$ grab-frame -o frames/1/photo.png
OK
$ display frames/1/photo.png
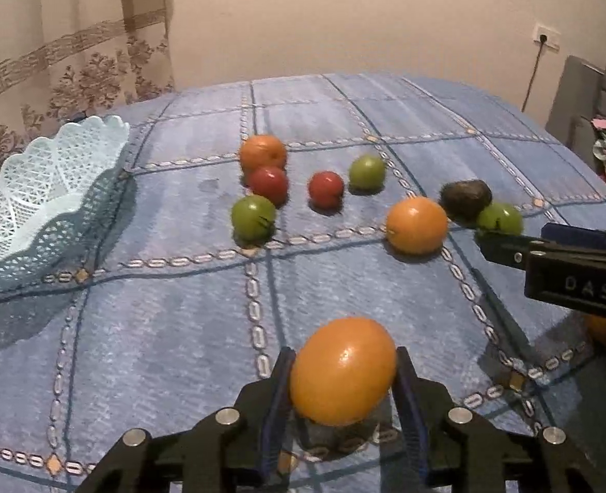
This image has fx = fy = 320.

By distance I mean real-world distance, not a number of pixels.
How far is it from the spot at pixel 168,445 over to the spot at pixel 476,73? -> 58.2 inches.
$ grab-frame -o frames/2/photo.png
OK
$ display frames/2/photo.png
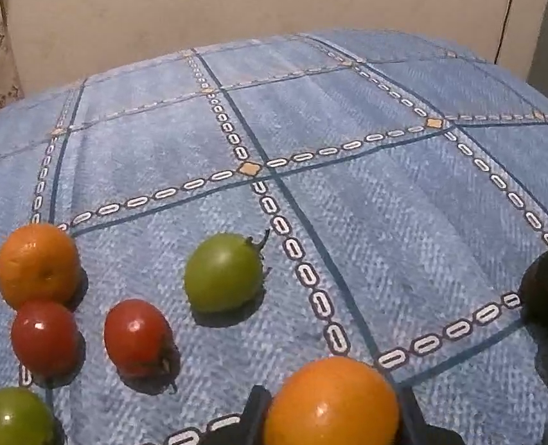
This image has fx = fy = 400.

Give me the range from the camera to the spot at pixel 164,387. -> 5.0 inches.
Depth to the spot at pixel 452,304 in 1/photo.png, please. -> 6.7 inches.
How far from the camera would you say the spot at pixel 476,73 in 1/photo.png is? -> 41.6 inches.
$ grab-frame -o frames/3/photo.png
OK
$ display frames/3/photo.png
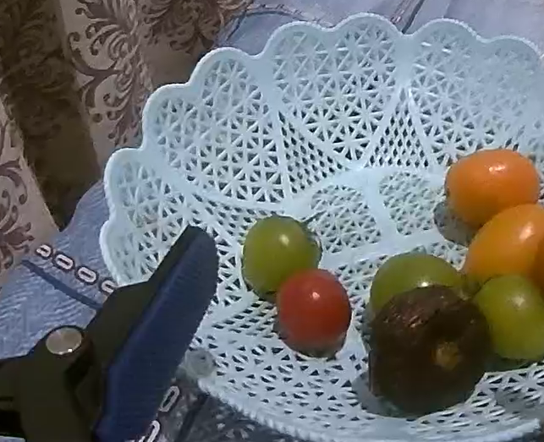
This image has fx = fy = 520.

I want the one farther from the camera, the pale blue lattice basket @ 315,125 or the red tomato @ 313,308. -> The pale blue lattice basket.
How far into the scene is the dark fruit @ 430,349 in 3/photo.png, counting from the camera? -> 5.5 inches.
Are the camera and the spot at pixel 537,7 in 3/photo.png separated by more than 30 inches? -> No.
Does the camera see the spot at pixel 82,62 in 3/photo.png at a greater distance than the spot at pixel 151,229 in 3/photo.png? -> Yes.
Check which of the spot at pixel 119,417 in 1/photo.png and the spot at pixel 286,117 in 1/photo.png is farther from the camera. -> The spot at pixel 286,117 in 1/photo.png.
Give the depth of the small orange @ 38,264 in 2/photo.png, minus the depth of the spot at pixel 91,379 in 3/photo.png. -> 2.4 inches.
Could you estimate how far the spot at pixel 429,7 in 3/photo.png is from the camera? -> 15.3 inches.
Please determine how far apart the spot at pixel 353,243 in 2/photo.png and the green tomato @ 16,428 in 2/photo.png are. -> 6.1 inches.
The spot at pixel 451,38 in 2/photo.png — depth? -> 44.7 inches.
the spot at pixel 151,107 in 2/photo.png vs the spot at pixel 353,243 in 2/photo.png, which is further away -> The spot at pixel 151,107 in 2/photo.png.
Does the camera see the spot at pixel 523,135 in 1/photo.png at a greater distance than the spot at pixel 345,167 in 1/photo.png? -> Yes.
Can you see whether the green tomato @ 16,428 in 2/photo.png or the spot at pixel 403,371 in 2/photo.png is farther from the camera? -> The spot at pixel 403,371 in 2/photo.png.
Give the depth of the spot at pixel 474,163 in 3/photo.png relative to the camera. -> 8.0 inches.
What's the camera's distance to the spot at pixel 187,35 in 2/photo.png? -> 38.0 inches.
